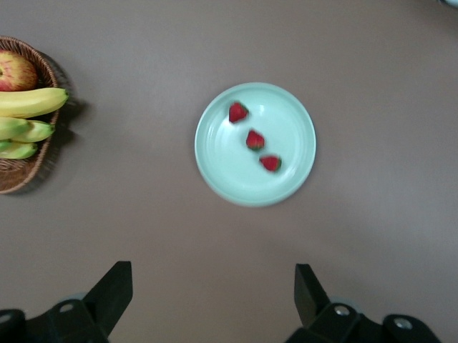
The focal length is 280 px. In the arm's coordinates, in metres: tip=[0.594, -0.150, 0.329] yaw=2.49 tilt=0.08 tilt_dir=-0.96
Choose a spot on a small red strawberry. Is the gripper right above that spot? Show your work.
Small red strawberry: at (270, 162)
Spot straight below the gripper: (240, 199)
Offset right in the image ≈ 0.050 m
Offset up in the image ≈ 0.062 m
Image right, in the arm's axes = (cos(yaw), sin(yaw)) = (cos(2.49), sin(2.49)) = (-0.795, 0.606)
Image up, in the arm's axes = (-sin(yaw), cos(yaw)) = (-0.606, -0.795)
Move = offset right · image right + offset up · image up = 0.050 · (-0.795, 0.606) + 0.062 · (-0.606, -0.795) = (-0.077, -0.019) m
Target = tip + move = (0.594, -0.150) + (-0.077, -0.019) = (0.517, -0.169) m
Distance to move = √((-0.077)² + (-0.019)²) = 0.079 m
Lined up (within 0.02 m)? 0.079 ≥ 0.02, so no
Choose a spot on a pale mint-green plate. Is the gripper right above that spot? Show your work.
Pale mint-green plate: at (231, 168)
Spot straight below the gripper: (240, 199)
Offset right in the image ≈ -0.015 m
Offset up in the image ≈ 0.053 m
Image right, in the arm's axes = (cos(yaw), sin(yaw)) = (cos(2.49), sin(2.49)) = (-0.795, 0.606)
Image up, in the arm's axes = (-sin(yaw), cos(yaw)) = (-0.606, -0.795)
Move = offset right · image right + offset up · image up = -0.015 · (-0.795, 0.606) + 0.053 · (-0.606, -0.795) = (-0.020, -0.051) m
Target = tip + move = (0.594, -0.150) + (-0.020, -0.051) = (0.574, -0.201) m
Distance to move = √((-0.020)² + (-0.051)²) = 0.055 m
Lined up (within 0.02 m)? 0.055 ≥ 0.02, so no
